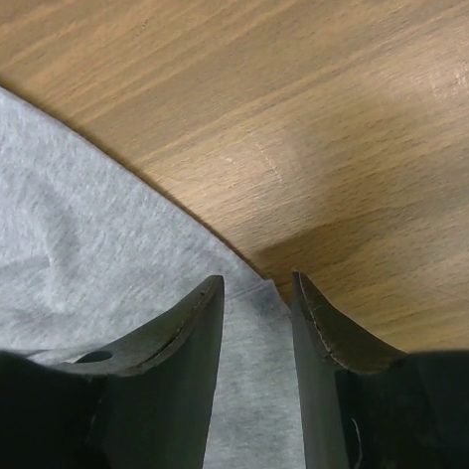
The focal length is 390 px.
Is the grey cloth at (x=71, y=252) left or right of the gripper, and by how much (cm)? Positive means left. 9.0
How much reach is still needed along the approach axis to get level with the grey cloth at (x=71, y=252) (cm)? 3.2
